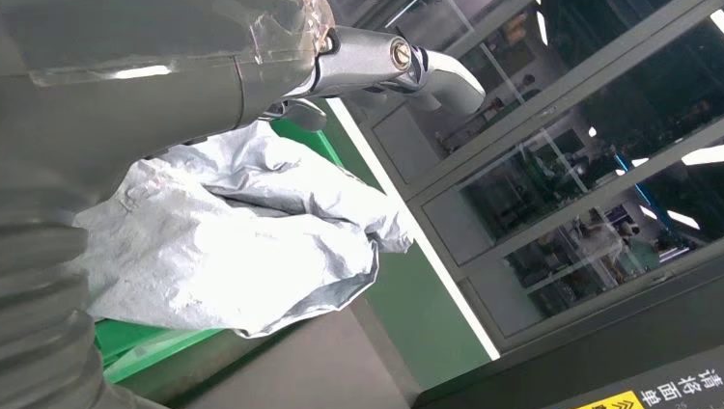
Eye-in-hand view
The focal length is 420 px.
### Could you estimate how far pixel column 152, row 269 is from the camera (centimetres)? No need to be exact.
18 centimetres

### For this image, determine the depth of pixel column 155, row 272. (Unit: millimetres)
177 millimetres

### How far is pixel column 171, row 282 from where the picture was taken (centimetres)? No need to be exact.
18 centimetres

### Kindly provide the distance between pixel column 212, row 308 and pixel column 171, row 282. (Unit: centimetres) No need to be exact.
2 centimetres

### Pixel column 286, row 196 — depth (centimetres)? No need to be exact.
27 centimetres

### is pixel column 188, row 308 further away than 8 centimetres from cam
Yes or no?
yes

